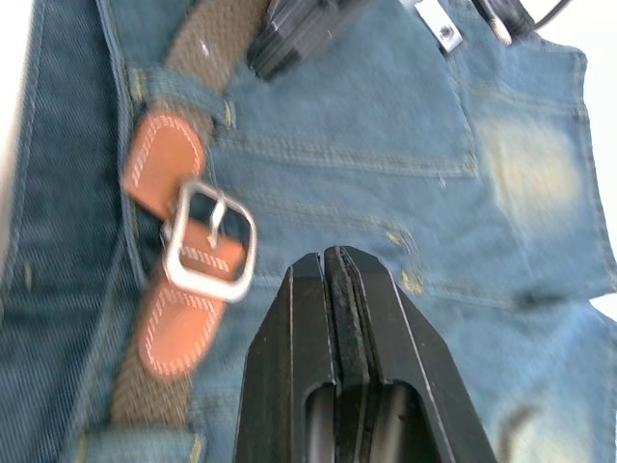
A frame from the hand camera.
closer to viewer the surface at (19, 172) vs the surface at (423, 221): The surface at (19, 172).
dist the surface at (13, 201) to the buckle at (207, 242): 7.1 cm.
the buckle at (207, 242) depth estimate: 14.5 cm.
